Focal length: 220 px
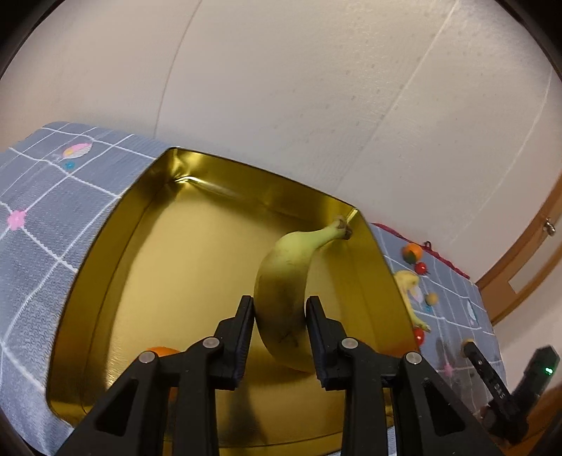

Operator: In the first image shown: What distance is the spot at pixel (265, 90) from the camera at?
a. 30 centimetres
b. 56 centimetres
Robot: a
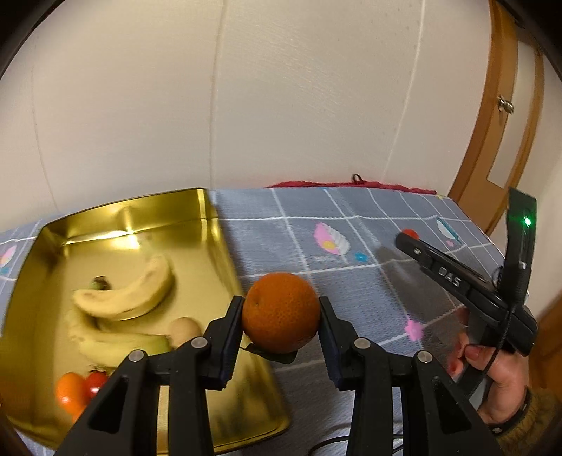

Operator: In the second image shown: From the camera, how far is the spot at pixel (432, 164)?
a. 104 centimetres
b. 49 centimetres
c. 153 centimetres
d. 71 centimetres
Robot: b
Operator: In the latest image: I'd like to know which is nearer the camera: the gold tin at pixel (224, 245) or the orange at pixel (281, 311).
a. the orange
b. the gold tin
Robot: a
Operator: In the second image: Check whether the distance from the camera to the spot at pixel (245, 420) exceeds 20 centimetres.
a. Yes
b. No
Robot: b
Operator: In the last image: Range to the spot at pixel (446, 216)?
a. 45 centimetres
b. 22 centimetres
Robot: a
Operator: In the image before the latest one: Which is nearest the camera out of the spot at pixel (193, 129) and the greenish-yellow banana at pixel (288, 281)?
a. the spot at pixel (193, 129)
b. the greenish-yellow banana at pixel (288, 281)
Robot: b
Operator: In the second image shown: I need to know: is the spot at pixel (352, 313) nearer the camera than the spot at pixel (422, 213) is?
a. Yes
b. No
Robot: a
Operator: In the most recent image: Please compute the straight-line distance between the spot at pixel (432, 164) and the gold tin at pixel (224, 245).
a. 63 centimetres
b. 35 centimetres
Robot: a
